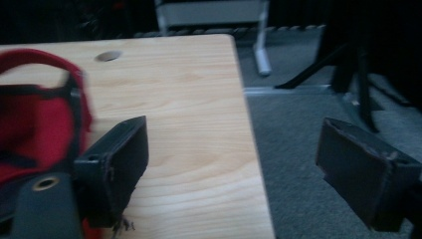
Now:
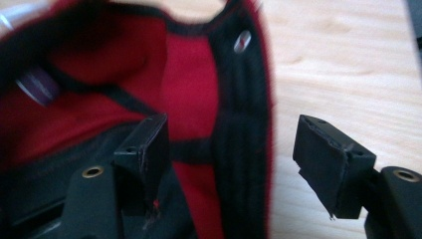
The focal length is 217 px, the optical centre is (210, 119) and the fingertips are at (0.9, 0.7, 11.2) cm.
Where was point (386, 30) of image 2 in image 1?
[224, 73]
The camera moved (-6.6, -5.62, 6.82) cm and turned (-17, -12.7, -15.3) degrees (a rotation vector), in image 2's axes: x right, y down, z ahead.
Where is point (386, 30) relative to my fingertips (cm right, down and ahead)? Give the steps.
In image 1: (224, 73)
Lens distortion: small
With the camera's turn undone = (224, 73) rotated by (17, 12.7, 15.3) degrees = (302, 9)
Shift in x = 302 - 386 = -84 px
Pixels from centre = 302 - 210 = 92 px
Depth = (focal length × move right - pixels from centre × move ahead) / shift = (217 × (-6.6) - 92 × 6.82) / (-84) = (-1432.2 - 627.44) / (-84) = -2059.64 / (-84) = 24.5 cm
Right of the camera ≈ 20.1 cm
Down from the camera ≈ -10.1 cm
Offset = (right, down, depth) - fingertips = (20.1, -10.1, 24.5) - (0.9, 0.7, 11.2) = (19.2, -10.8, 13.3) cm
Is that point where the fingertips would close? no
